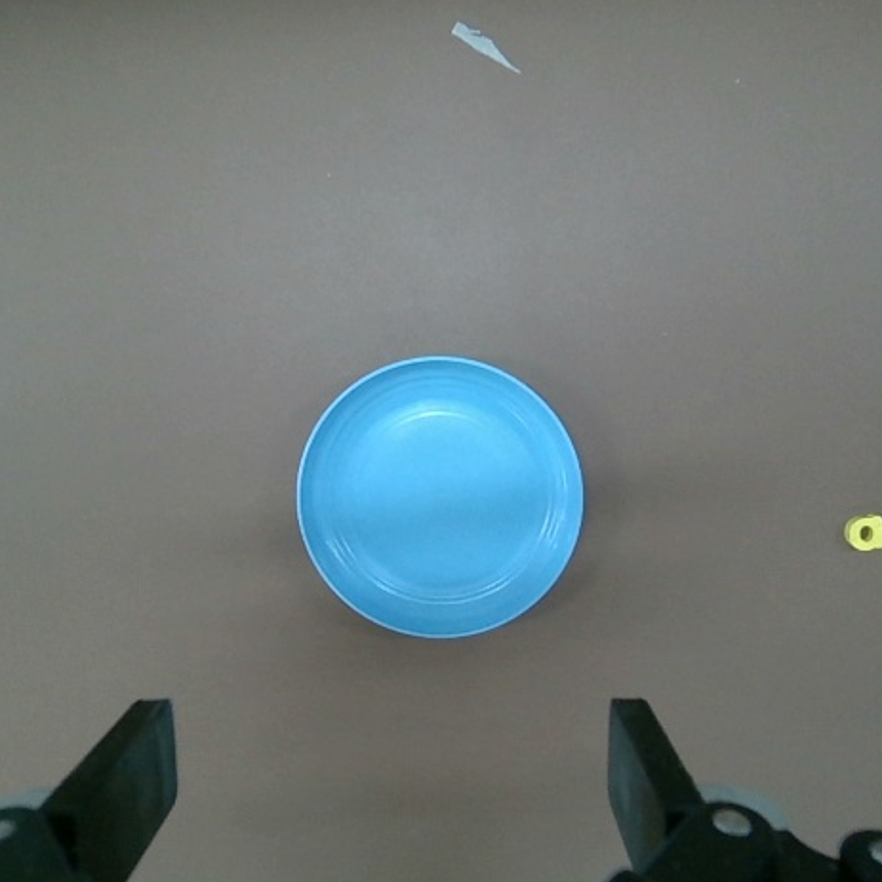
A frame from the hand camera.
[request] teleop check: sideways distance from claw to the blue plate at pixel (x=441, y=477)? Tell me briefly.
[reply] My estimate is 1.0cm to the right.
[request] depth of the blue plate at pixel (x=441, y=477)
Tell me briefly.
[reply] 52.7cm from the camera.
